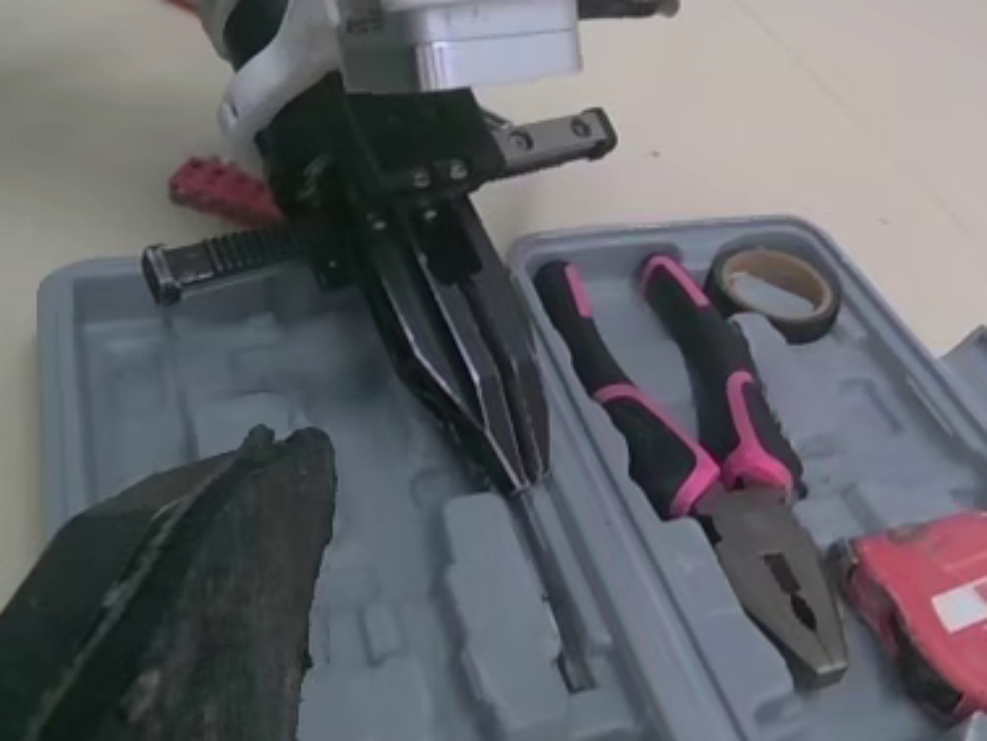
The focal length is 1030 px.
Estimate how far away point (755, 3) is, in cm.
55.2
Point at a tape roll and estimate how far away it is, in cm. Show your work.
Position in the image: (765, 281)
Endpoints: (716, 261), (835, 316)
Apparent size = sqrt((835 - 716)^2 + (316 - 261)^2) = 131 px
True size: about 4.3 cm
Depth = focal length * true size / apparent size = 1030 * 4.3 / 131 = 33.8 cm
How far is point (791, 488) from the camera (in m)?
0.279
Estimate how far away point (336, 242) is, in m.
0.259
